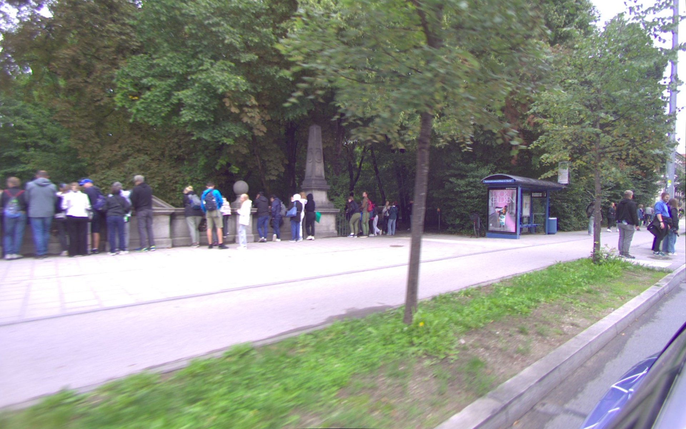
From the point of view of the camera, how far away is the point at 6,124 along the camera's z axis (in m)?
34.2

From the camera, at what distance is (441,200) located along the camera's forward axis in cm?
1866

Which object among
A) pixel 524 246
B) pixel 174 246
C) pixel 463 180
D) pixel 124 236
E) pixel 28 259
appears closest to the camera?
pixel 28 259

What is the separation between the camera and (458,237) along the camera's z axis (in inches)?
577

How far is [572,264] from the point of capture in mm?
7840

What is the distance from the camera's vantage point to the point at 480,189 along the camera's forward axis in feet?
53.5

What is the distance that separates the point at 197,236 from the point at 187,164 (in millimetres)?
7044

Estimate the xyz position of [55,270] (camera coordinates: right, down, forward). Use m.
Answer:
(-5.23, 1.06, 6.55)

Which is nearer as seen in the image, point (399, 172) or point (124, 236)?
point (124, 236)

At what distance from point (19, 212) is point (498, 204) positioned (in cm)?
1568

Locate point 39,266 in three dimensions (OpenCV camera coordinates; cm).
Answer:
(-580, 105, 687)

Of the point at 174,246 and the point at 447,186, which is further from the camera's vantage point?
the point at 447,186

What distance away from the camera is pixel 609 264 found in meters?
7.30

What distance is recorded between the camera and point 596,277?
21.7ft

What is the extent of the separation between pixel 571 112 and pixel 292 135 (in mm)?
11987

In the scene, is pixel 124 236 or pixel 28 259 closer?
pixel 28 259

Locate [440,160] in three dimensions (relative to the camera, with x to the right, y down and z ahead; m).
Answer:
(5.20, -2.44, 18.09)

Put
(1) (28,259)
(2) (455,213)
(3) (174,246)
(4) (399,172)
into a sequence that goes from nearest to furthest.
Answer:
(1) (28,259)
(3) (174,246)
(2) (455,213)
(4) (399,172)

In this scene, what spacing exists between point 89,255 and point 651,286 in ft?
37.5

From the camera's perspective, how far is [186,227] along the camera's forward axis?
404 inches

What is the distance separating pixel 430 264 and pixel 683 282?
17.1 ft

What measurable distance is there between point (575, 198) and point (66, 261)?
24.9m

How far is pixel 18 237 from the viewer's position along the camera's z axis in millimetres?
7577
